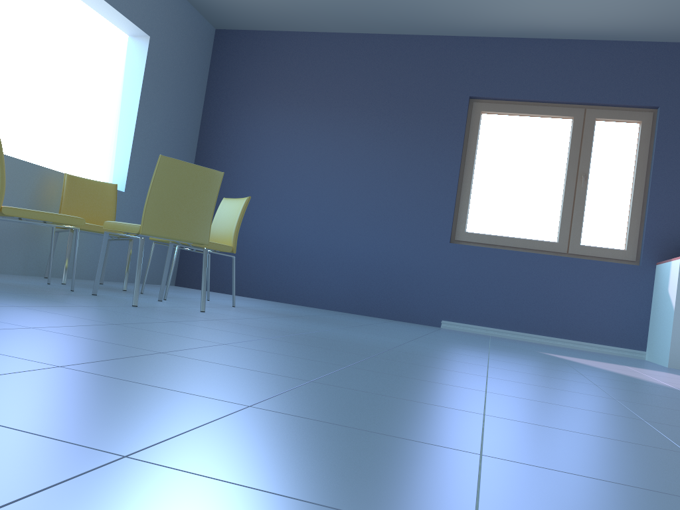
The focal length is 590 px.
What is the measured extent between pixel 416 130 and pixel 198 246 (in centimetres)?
243

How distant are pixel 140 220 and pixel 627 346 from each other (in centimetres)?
402

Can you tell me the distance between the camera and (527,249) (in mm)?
4842

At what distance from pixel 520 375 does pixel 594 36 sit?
12.1 ft

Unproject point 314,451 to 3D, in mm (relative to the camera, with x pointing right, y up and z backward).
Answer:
(-35, -265, -795)

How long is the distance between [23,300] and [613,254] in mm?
4151

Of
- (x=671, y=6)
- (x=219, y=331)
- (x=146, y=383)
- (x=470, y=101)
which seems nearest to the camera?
(x=146, y=383)

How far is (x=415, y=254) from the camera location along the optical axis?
5006 mm

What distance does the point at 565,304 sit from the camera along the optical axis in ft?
15.3

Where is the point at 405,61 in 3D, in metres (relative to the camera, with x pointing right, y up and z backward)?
(0.57, 1.70, -5.17)

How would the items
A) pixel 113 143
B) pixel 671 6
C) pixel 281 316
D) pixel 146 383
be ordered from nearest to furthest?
1. pixel 146 383
2. pixel 281 316
3. pixel 671 6
4. pixel 113 143

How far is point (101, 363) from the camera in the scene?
1.20 meters

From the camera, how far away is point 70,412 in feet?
2.66

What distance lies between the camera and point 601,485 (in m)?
0.83

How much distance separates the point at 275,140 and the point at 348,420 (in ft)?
15.3

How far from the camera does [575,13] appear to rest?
4.42 metres

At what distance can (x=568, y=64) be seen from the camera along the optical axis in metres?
4.83

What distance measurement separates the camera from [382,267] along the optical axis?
507cm

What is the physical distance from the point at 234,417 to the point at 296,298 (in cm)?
433

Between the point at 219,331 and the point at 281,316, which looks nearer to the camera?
the point at 219,331

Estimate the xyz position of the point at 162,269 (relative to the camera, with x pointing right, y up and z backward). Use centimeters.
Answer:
(-160, -13, -531)

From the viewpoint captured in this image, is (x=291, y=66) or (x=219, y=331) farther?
(x=291, y=66)

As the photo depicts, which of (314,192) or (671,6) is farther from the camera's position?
(314,192)
